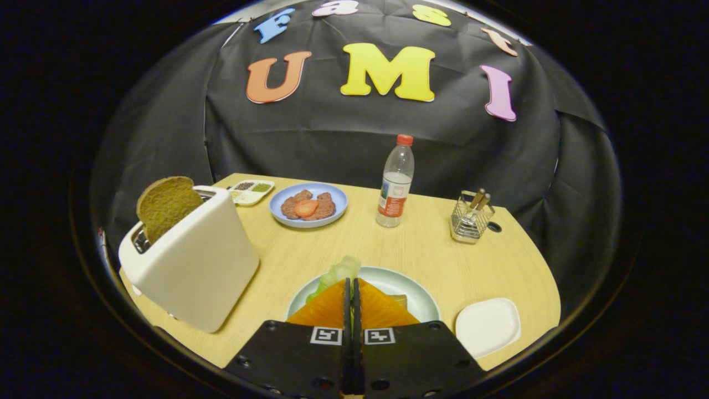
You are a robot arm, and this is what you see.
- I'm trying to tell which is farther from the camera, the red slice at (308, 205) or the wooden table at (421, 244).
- the red slice
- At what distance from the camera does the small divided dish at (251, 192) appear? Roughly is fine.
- 0.48 m
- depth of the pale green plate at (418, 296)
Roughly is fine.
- 0.21 m
